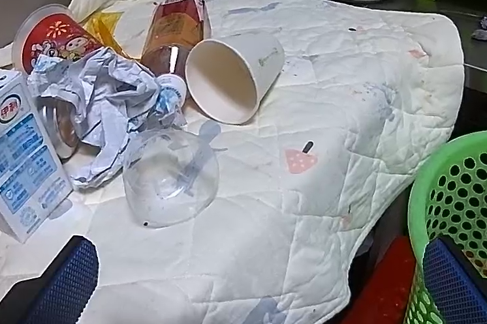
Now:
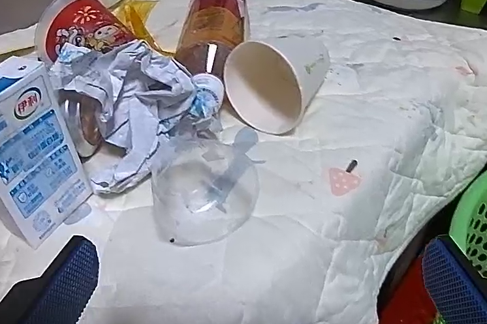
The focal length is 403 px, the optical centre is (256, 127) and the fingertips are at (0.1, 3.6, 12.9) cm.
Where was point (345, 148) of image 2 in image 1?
[302, 132]
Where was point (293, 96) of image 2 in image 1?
[248, 87]
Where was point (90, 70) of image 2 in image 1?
[63, 77]
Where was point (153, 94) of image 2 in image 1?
[121, 95]
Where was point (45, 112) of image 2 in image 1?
[25, 116]
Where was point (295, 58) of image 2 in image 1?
[248, 53]
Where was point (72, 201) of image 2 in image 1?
[54, 197]
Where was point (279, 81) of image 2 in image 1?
[234, 74]
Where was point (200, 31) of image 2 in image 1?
[162, 36]
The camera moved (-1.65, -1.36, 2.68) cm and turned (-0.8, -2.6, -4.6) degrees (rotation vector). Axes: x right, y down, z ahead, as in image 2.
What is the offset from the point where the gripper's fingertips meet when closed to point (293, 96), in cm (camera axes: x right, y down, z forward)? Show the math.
Same point in image 1: (248, 87)
Lens distortion: small
With the camera's turn undone = (248, 87) rotated by (0.8, 2.6, 4.6) degrees = (270, 82)
Disparity in x = 270 − 293 = -23 px
Pixels from centre = 270 − 256 = 14 px
Depth = (focal length × move right − pixels from centre × move ahead) ÷ disparity = (403 × (-1.65) − 14 × 2.68) ÷ (-23) = (-664.95 − 37.52) ÷ (-23) = -702.47 ÷ (-23) = 30.5 cm
Right of the camera = (x − centre x) × depth ÷ focal length = (293 − 256) × 30.5 ÷ 403 = 2.8 cm
Down from the camera = (y − centre y) × depth ÷ focal length = (96 − 127) × 30.5 ÷ 403 = -2.3 cm
Offset = (right, down, depth) − fingertips = (2.8, -2.3, 30.5) − (0.1, 3.6, 12.9) = (2.7, -5.9, 17.6) cm
Between the fingers? no
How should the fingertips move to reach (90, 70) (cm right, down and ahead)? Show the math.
Same point in image 1: (63, 77)
Lens distortion: too large to triangulate
Estimated depth ≈ 26.1 cm
Right of the camera ≈ -11.5 cm
Down from the camera ≈ -4.0 cm
Offset = (right, down, depth) − fingertips = (-11.5, -4.0, 26.1) − (0.1, 3.6, 12.9) = (-11.6, -7.6, 13.2) cm
Between the fingers? no
